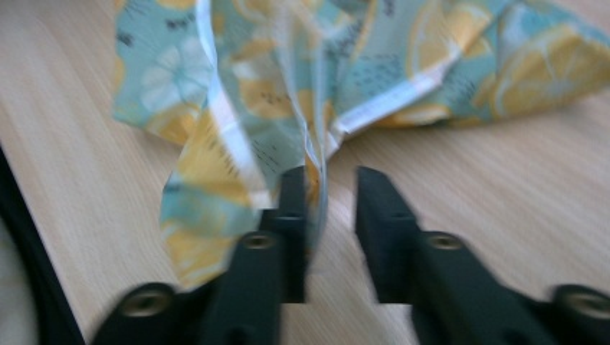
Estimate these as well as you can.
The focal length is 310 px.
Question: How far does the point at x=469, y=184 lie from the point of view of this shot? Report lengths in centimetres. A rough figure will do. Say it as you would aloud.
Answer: Fourteen centimetres.

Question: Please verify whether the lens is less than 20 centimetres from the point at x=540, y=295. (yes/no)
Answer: Yes.

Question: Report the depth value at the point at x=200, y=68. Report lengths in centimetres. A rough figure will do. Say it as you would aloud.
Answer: Fifteen centimetres.

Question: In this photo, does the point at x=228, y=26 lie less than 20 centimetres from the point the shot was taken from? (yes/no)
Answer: Yes.

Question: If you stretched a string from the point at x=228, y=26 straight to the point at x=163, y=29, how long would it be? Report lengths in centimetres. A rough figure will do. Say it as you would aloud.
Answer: Four centimetres.

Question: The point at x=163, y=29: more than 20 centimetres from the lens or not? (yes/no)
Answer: No.

